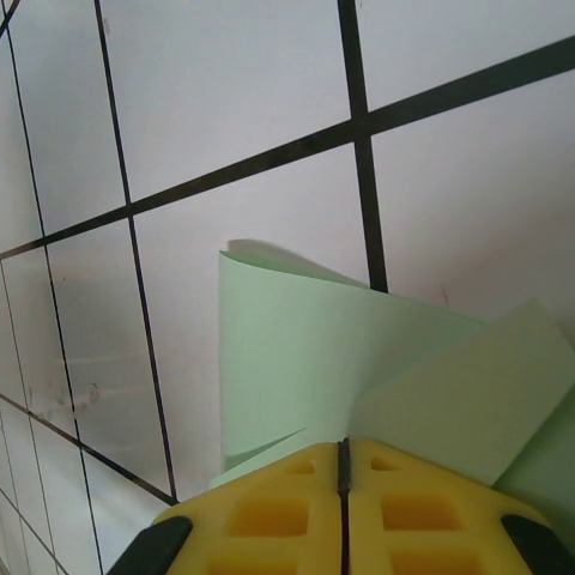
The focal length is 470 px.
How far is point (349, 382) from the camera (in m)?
0.092
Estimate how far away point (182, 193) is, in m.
0.127
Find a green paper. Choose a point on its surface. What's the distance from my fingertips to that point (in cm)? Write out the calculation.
Where the fingertips would meet: pixel (345, 467), depth ≈ 9.3 cm
Green paper: pixel (467, 407), depth ≈ 7.5 cm
Forward = object depth − fingertip depth = 7.5 − 9.3 = -1.8 cm
Right of the fingertips ≈ 1.9 cm
Down from the fingertips ≈ -1.6 cm
Distance = √(forward² + right² + down²) = √((-1.8)² + 1.9² + (-1.6)²) = 3.1 cm
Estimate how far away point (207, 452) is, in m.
0.139
